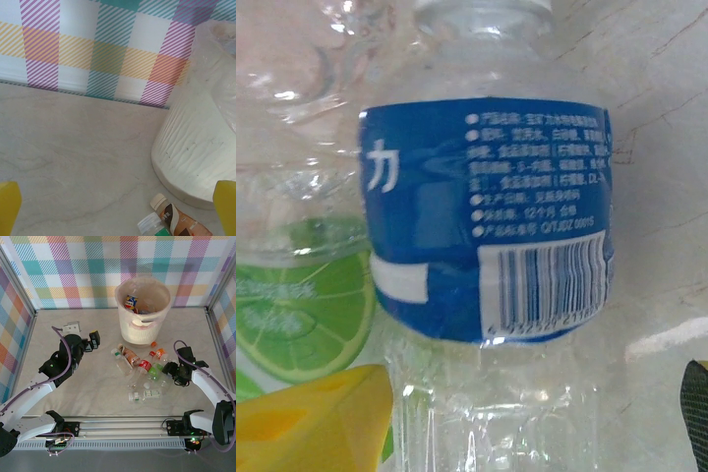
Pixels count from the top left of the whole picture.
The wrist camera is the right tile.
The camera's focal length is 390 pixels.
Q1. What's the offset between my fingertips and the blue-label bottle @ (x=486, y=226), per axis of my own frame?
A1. 1.0 centimeters left / 4.2 centimeters up / 0.2 centimeters back

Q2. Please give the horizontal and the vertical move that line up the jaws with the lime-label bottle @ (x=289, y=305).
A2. 6.6 centimeters left / 1.1 centimeters up

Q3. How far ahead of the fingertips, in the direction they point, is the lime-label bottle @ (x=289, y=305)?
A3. 1.6 centimeters

